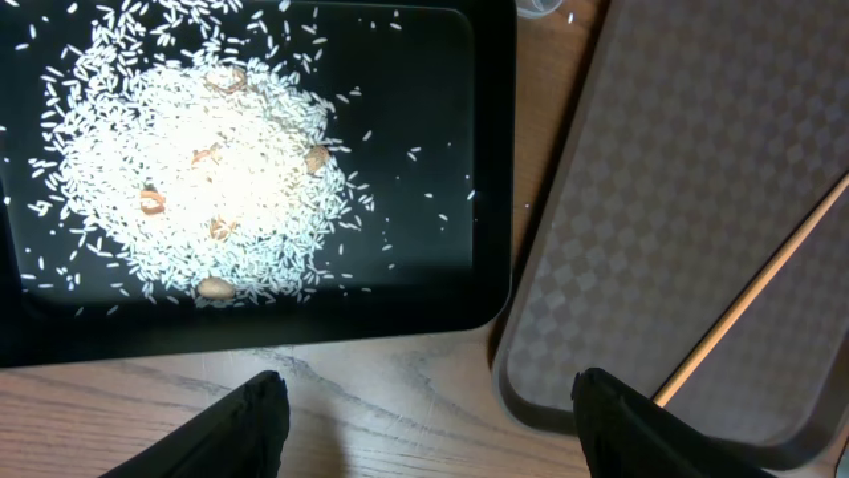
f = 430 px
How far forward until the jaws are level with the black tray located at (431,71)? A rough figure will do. 19 cm.
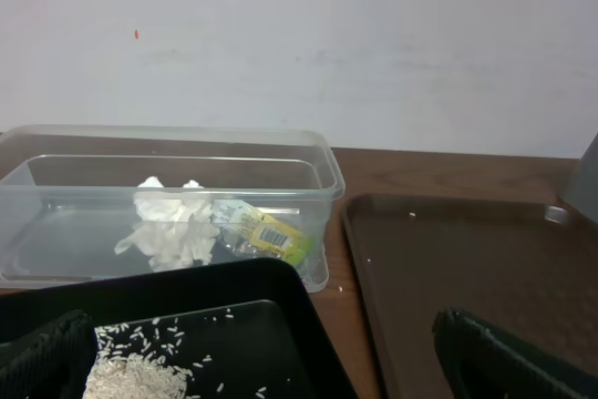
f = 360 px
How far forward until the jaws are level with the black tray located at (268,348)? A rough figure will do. 13 cm.
